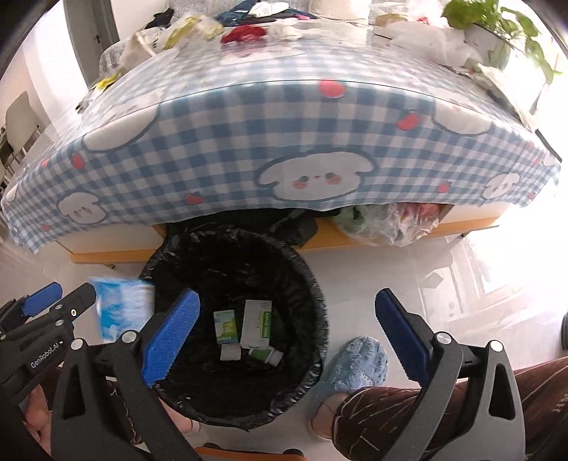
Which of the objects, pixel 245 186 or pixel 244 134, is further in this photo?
pixel 245 186

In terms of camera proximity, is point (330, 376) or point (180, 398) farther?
point (330, 376)

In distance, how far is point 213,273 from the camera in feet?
1.197

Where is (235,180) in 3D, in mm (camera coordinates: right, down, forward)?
(-56, -52, 217)

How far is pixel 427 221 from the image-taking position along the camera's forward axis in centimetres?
38.9

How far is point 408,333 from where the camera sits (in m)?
0.071

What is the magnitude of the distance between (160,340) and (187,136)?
0.160 metres

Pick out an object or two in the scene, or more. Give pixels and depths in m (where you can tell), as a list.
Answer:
- small bottle (266, 354): 0.405 m
- carton (120, 304)
- bin (220, 262): 0.346 m
- potted plant (489, 25)
- blue checked cloth (212, 149): 0.178 m

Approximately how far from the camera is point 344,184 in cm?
23.6

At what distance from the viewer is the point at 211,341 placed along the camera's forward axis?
419 mm

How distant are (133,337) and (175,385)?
0.252m

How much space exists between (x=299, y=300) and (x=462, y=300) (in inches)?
22.41

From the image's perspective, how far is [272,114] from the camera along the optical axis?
6.12 inches

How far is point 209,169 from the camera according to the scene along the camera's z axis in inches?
7.79

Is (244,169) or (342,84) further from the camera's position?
(244,169)

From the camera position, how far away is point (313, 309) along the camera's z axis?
0.259m

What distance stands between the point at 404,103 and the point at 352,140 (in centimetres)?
6.2

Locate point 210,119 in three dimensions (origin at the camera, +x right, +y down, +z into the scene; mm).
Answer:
(-63, -89, 151)
